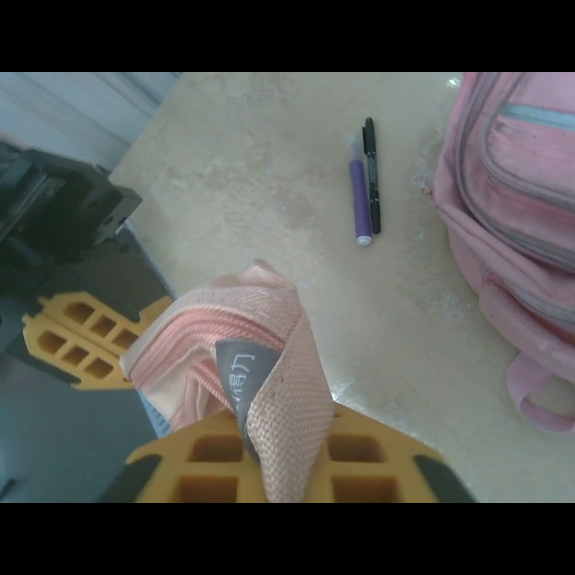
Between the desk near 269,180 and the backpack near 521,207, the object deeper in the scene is the desk.
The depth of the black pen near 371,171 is 377 millimeters.
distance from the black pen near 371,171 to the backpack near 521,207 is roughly 173 millimeters
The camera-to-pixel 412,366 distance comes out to 315 millimeters.
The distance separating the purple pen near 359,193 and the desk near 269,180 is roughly 140 millimeters.
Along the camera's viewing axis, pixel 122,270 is 179 millimeters out.
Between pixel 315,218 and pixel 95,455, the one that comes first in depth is pixel 315,218.
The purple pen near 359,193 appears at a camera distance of 373 millimeters.
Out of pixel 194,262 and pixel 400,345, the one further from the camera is pixel 194,262.
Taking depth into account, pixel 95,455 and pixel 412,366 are 469 millimeters apart.
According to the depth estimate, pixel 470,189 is 258 millimeters from the camera.
